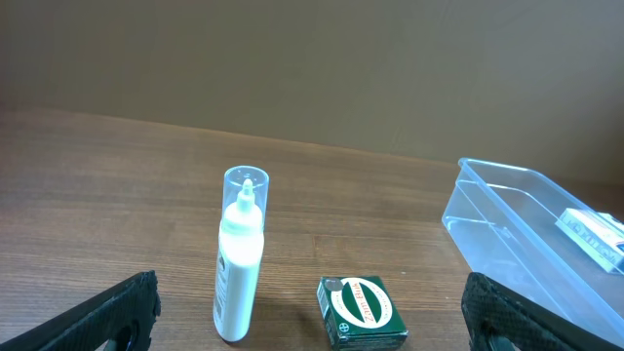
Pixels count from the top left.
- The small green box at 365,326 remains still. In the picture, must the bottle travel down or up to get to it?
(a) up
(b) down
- b
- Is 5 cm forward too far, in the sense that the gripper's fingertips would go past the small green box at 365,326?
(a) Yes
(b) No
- b
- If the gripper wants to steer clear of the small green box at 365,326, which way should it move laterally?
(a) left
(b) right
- a
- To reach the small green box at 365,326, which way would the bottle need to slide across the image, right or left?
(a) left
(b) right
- b
